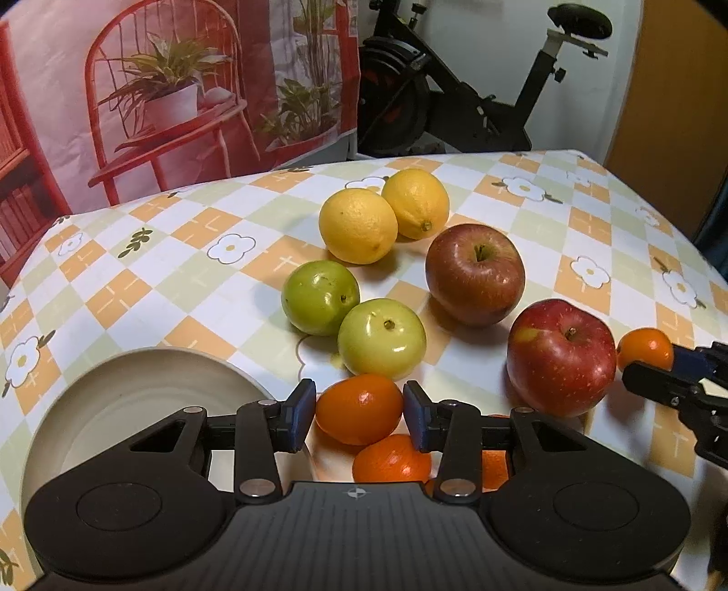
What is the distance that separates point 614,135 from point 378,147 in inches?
37.73

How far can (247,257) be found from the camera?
27.4 cm

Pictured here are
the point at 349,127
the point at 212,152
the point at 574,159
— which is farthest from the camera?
the point at 349,127

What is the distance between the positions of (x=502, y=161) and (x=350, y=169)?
21.0 cm

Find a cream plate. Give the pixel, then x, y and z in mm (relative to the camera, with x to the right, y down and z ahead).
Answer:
(113, 400), at (-156, 60, 171)

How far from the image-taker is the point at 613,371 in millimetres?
139

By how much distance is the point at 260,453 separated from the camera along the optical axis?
0.245ft

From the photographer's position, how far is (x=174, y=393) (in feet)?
0.590

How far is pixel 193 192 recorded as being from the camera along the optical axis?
358 mm

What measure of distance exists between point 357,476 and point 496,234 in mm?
159

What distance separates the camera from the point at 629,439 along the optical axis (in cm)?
15.9

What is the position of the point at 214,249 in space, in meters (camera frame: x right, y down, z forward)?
(-0.128, -0.051, 0.282)

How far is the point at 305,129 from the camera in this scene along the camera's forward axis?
100.0 cm

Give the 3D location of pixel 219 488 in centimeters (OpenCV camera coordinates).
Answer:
(-7.0, 9.1, 14.5)

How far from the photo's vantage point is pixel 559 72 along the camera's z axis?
74.3 centimetres

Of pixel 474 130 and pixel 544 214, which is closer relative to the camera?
pixel 544 214

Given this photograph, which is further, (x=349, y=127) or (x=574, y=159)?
(x=349, y=127)

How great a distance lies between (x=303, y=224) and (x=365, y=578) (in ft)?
0.956
